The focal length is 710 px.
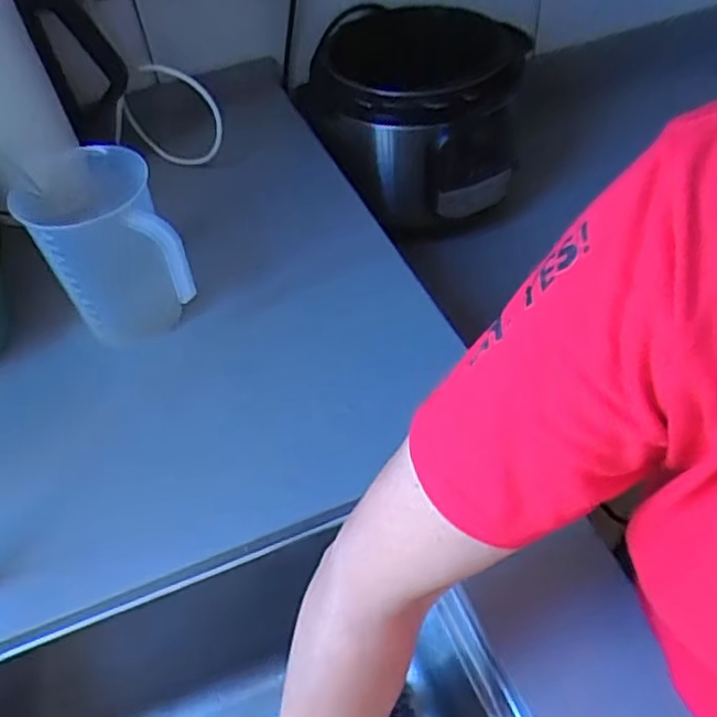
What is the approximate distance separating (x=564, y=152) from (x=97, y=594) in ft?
3.100

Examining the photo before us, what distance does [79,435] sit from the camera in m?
0.741

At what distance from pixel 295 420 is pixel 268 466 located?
0.065 metres

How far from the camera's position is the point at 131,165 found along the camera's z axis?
0.636 metres

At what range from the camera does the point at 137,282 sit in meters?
0.660

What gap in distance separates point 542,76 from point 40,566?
1.032m

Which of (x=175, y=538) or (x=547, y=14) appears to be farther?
(x=547, y=14)

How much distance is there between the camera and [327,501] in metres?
0.915

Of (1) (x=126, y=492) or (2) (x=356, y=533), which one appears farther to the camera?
(1) (x=126, y=492)

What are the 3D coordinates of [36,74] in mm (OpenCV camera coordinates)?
(-348, -308, 762)

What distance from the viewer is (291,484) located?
884 mm

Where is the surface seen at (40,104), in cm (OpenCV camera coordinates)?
(-34.6, -27.7, 76.6)

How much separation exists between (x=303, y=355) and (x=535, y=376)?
566 mm

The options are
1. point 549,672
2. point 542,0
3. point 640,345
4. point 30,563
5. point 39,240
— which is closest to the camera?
point 640,345

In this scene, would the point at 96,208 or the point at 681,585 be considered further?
the point at 96,208

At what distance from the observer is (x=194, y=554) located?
0.842 metres

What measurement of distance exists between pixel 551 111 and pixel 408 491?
0.989m

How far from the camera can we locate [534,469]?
297mm

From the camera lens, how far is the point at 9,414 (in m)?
0.698

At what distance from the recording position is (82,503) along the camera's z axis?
0.774m

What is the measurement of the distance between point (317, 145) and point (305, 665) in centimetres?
71.2

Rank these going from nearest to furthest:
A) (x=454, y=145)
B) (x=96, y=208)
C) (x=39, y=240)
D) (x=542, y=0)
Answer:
(x=39, y=240) → (x=96, y=208) → (x=454, y=145) → (x=542, y=0)

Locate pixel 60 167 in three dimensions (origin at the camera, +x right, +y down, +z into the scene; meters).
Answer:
(-0.277, -0.177, 0.655)
